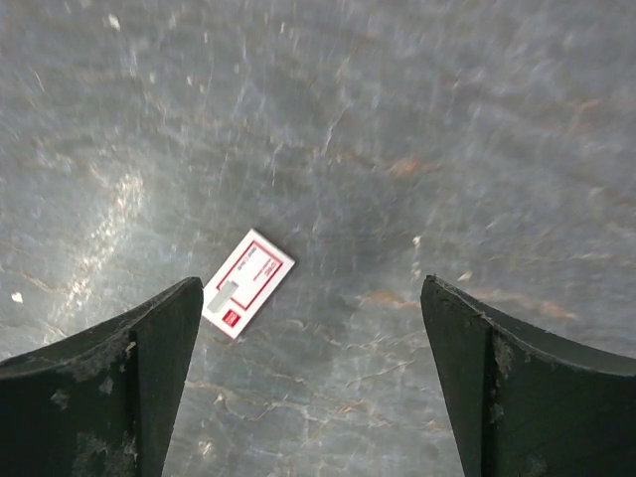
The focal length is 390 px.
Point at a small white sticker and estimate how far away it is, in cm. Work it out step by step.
Position in the image: (254, 268)
Edges: (212, 322), (273, 245)
Size in pixels = √((273 - 212)² + (322 - 245)²) = 98 px
Real size ≈ 6.9 cm
Depth = focal length · real size / size in pixels = 390 · 6.9 / 98 = 27.5 cm
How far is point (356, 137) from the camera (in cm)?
28.8
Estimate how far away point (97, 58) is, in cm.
26.9
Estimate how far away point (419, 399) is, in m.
0.298
